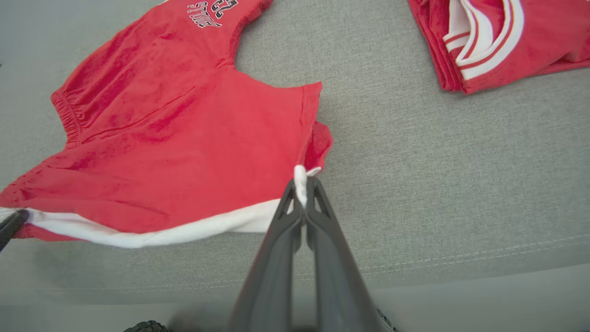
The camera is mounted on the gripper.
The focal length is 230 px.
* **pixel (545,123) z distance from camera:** 179 mm.
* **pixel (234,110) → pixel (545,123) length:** 265 mm.
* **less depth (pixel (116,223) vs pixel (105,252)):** Pixel (116,223).
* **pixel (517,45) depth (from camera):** 175 mm.
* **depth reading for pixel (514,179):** 177 mm.
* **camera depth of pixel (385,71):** 218 mm.
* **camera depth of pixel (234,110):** 203 mm.
